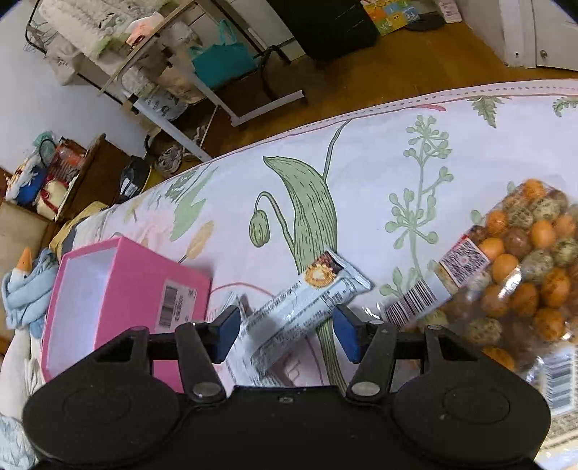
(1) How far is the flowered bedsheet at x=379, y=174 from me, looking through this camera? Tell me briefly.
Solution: The z-distance from the camera to the flowered bedsheet at x=379, y=174 is 20.2 cm.
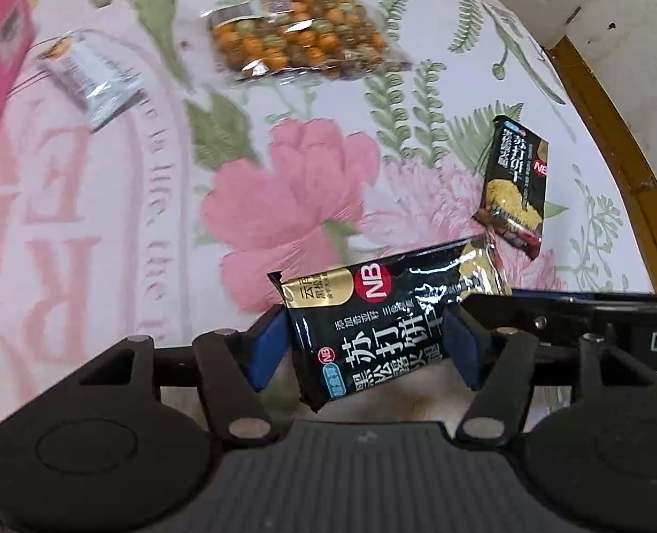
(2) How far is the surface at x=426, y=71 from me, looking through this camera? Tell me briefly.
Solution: The z-distance from the camera to the surface at x=426, y=71 is 33.0 cm.
